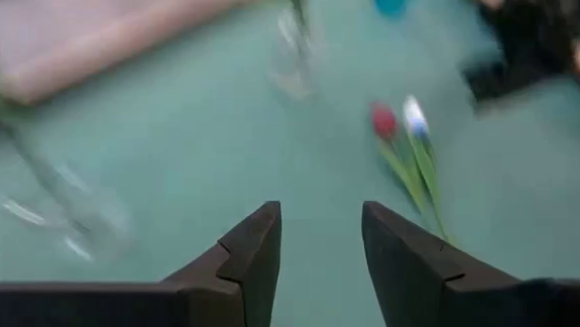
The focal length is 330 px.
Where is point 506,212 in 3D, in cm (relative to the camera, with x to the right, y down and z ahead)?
(31.9, 7.2, 47.2)

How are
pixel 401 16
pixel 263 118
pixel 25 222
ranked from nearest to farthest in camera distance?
1. pixel 25 222
2. pixel 263 118
3. pixel 401 16

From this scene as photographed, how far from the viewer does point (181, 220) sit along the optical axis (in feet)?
1.20

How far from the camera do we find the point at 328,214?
1.337 ft

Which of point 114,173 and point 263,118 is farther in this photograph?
point 263,118

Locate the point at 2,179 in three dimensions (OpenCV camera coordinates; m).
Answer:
(-0.299, 0.016, 0.341)

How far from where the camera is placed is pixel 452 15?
63.8 centimetres

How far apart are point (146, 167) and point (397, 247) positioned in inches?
14.14

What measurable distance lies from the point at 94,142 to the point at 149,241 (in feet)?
0.44

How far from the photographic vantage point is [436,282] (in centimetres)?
6.2

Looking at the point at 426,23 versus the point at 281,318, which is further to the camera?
the point at 426,23

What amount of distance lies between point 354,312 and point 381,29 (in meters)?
0.47

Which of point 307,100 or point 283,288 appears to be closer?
point 283,288

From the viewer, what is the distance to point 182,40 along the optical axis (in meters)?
0.47

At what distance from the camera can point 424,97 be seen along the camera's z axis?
0.53m

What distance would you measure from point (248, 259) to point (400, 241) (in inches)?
1.43

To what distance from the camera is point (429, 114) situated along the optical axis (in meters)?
0.52

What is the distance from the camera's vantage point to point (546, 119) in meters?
0.57

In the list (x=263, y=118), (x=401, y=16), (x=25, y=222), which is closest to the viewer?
(x=25, y=222)

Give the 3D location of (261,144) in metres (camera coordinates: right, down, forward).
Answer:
(-0.037, -0.024, 0.427)

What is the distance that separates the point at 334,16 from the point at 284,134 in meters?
0.26

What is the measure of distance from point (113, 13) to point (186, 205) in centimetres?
33.0

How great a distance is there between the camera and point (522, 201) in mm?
487
